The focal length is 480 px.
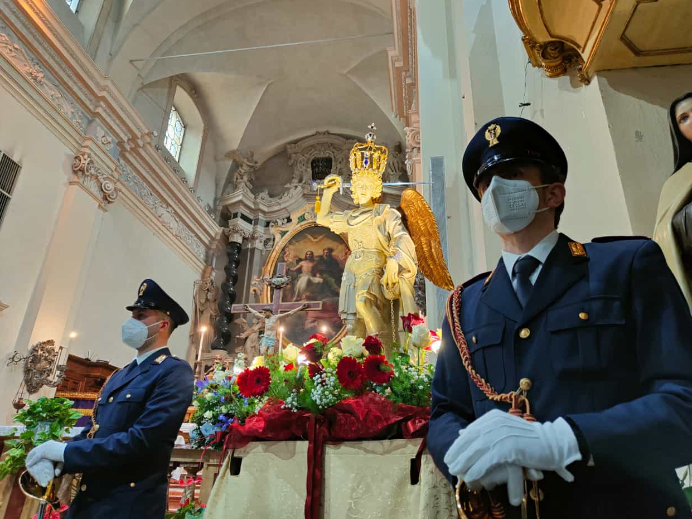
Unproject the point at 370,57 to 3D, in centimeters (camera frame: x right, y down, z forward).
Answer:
(67, -554, 1319)

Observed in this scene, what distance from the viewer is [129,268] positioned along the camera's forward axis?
10.1m

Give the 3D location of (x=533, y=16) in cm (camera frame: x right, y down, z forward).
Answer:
(80, -104, 206)

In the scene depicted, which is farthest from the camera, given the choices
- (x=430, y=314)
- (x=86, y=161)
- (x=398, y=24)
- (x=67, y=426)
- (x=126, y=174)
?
(x=126, y=174)

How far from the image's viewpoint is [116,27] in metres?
9.84

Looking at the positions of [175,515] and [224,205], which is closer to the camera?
[175,515]

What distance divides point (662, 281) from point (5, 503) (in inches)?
157

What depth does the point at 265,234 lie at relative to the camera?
13.9 metres

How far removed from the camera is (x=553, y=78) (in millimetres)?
2276

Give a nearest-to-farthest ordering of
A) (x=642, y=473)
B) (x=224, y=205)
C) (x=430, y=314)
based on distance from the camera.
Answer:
1. (x=642, y=473)
2. (x=430, y=314)
3. (x=224, y=205)

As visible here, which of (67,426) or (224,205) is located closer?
(67,426)

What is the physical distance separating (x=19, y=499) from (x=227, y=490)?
7.81ft

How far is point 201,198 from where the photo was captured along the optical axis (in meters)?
13.5

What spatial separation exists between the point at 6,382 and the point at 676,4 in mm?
8163

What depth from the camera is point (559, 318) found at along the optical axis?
0.93 m

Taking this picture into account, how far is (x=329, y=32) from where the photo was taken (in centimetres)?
1289

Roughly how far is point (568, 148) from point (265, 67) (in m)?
12.7

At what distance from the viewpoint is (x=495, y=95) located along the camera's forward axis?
10.4 feet

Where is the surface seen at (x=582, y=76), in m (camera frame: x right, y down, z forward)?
(1.00, -0.77, 2.03)

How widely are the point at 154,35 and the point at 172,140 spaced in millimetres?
2752

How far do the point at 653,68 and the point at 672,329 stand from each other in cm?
157

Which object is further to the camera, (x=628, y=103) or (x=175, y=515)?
(x=175, y=515)

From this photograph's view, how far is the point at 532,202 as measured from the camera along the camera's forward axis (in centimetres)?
107
